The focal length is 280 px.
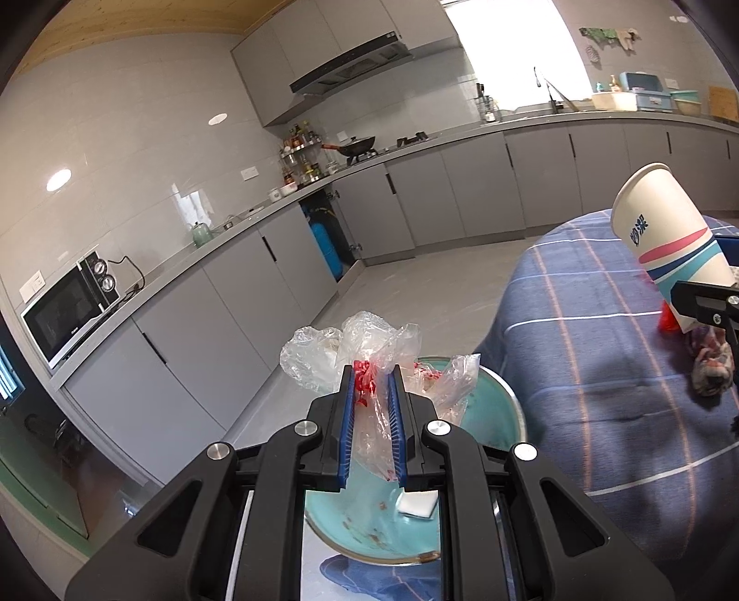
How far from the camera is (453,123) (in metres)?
1.88

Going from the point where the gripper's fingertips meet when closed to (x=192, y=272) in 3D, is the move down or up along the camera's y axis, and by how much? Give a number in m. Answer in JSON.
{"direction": "up", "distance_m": 0.165}

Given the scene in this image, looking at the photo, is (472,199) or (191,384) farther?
(472,199)

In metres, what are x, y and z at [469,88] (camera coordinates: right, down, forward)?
(0.771, -1.675, 1.653)

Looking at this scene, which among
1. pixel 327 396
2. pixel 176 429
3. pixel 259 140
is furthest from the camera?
pixel 259 140

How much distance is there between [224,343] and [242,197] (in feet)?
4.29

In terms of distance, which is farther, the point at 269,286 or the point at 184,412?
the point at 269,286

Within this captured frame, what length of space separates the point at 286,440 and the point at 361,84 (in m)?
2.66

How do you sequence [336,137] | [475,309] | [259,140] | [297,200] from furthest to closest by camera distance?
[336,137] → [259,140] → [297,200] → [475,309]

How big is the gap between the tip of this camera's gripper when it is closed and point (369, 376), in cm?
1.1

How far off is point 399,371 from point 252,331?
4.330ft

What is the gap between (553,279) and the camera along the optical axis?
313 mm

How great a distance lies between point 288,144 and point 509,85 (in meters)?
1.96

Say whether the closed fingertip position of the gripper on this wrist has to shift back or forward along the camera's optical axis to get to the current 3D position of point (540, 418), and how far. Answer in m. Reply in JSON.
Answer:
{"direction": "forward", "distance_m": 0.052}

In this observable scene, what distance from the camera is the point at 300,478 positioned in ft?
0.20

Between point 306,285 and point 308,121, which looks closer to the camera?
point 306,285

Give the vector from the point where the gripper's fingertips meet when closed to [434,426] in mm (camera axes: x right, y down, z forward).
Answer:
(19, 1, -54)

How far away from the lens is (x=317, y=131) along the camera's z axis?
2.30m

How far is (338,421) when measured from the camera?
8.3cm

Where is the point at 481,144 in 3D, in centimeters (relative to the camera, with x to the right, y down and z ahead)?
(67.9, -97.4, 145.3)

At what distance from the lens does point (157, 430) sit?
2.603 feet

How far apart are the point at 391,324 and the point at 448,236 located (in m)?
0.83

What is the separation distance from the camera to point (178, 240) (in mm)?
1474

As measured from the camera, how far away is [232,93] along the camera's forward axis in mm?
1757

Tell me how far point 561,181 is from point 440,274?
1.03m

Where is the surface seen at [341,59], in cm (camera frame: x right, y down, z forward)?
(-19.8, -171.4, 145.1)

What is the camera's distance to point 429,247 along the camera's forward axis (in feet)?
6.63
